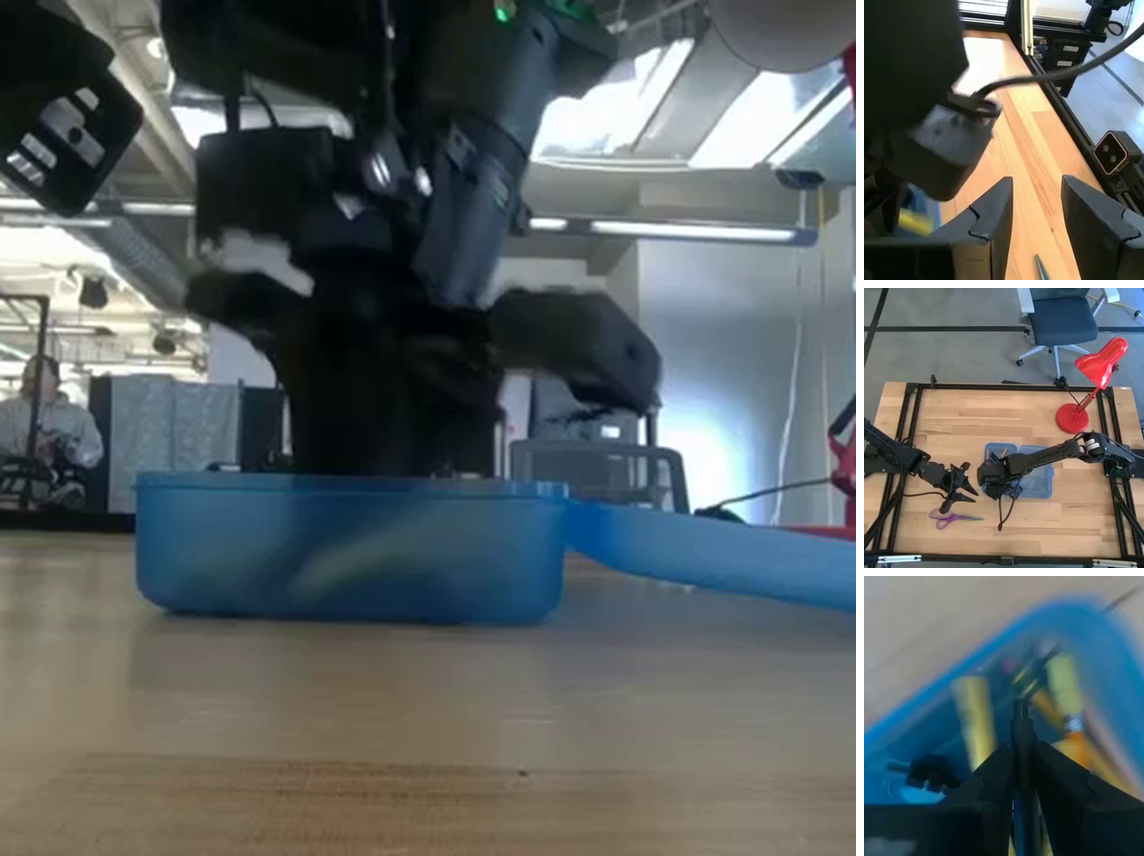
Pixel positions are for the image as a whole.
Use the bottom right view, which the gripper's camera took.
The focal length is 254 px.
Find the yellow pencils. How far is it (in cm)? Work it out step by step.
Position in the image: (974, 724)
Opposite edges: (961, 724), (992, 717)
Span in the image = sqrt((992 - 961)**2 + (724 - 717)**2) = 32 px
True span ~ 1.5 cm
Depth = focal length * true span / span in the image = 254 * 1.5 / 32 = 11.9 cm
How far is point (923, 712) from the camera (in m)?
0.12
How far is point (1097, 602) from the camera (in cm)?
12.1
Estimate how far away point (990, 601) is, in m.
0.11
